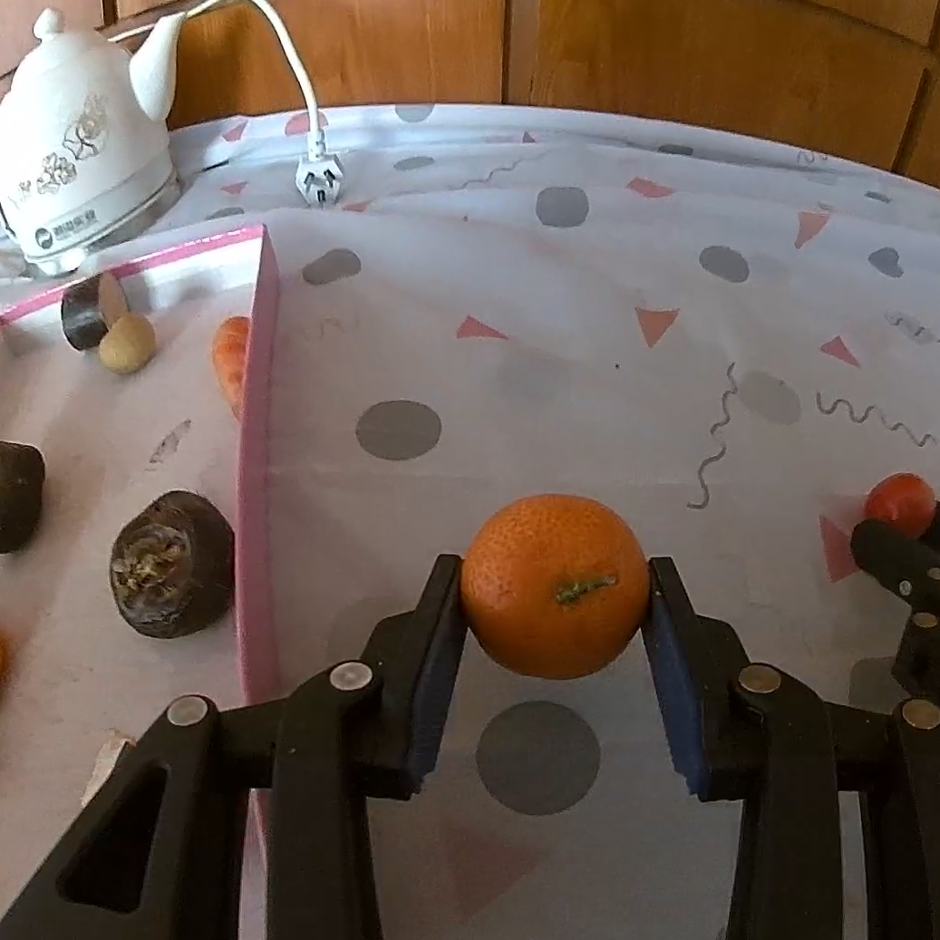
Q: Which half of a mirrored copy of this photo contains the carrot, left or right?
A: right
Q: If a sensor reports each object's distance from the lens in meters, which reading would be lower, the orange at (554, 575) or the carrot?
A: the orange
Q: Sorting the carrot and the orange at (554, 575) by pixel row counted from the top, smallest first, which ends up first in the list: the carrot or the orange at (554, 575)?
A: the carrot
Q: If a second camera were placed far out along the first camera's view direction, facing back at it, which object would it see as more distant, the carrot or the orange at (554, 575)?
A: the orange
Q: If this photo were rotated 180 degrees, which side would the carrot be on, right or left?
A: right
